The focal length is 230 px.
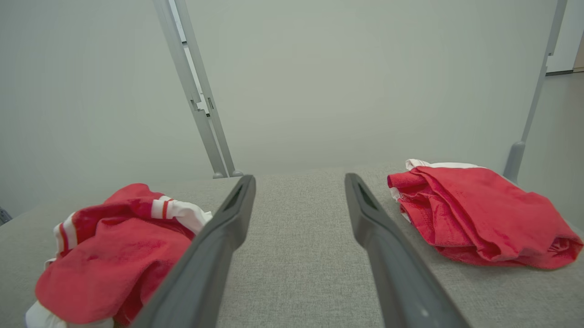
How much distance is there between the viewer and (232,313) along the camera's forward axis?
0.216 m

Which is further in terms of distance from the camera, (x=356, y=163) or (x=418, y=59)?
(x=356, y=163)

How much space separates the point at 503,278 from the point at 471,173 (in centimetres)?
13.4

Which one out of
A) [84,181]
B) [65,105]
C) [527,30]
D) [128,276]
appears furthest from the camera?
[84,181]

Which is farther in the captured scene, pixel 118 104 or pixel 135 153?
pixel 135 153

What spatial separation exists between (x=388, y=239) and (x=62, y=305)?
0.785ft

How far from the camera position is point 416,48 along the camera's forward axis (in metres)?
0.603

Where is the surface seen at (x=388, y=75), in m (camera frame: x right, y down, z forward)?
(0.274, -0.252, 0.639)

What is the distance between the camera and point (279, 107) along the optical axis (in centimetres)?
70.3

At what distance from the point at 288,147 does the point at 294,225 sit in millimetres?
470

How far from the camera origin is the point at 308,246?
276mm

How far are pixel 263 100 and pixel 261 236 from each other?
1.625ft

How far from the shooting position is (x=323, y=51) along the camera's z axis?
2.048 ft

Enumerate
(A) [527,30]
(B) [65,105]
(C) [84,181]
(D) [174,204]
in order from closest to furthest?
1. (D) [174,204]
2. (A) [527,30]
3. (B) [65,105]
4. (C) [84,181]

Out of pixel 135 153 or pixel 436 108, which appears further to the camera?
pixel 135 153

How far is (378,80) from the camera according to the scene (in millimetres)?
647

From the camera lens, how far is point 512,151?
27.81 inches

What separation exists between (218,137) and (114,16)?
44.3 cm

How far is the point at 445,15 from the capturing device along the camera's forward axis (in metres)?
0.565

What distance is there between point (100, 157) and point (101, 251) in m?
0.828

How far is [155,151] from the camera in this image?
2.592ft

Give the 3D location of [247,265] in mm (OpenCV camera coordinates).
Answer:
(-53, 121, 263)

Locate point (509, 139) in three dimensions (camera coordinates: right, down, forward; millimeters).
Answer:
(691, -77, 692)
